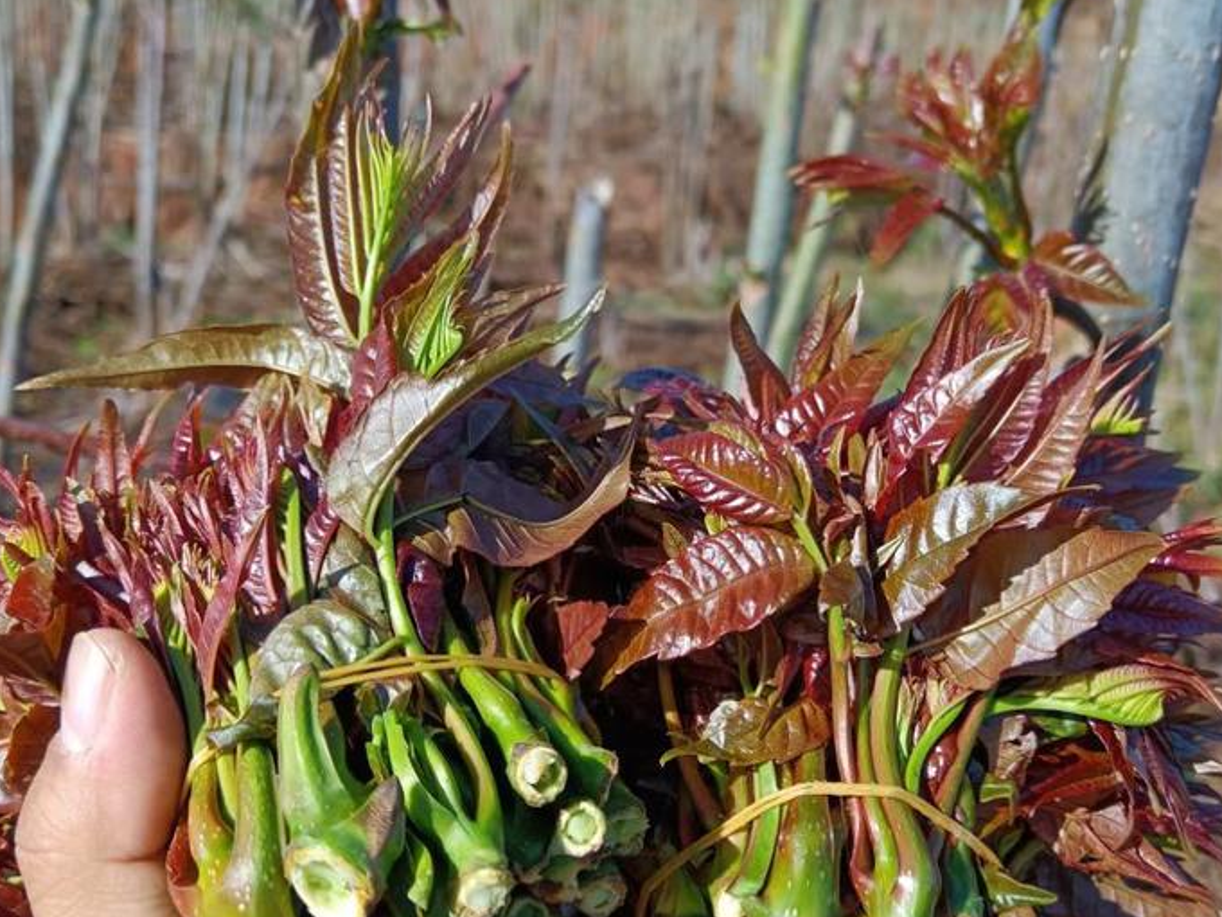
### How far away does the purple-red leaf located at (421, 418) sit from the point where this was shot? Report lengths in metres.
0.318 m

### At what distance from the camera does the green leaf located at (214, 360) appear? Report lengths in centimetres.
34.1 cm

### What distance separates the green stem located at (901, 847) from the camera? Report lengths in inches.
13.0 in

